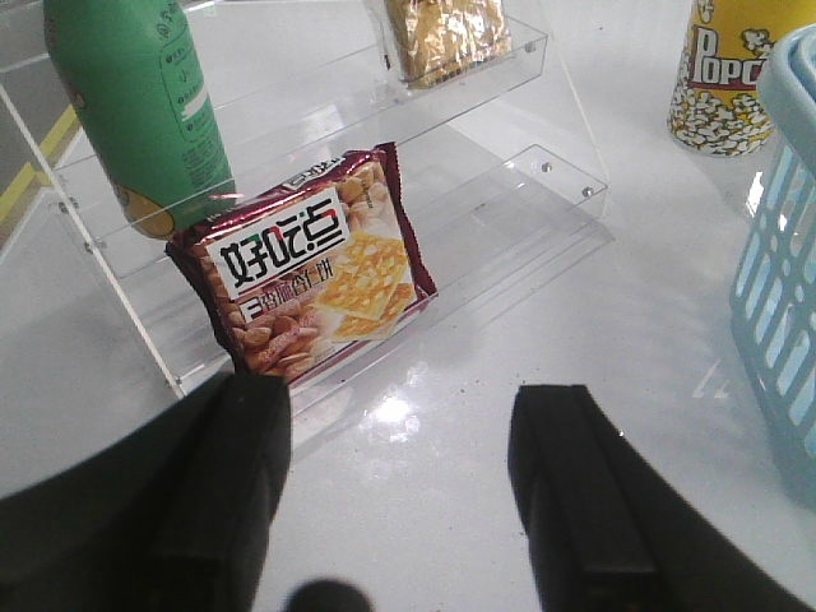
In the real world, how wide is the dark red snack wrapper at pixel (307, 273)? 13.5 centimetres.
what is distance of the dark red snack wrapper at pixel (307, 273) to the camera 35.8 centimetres.
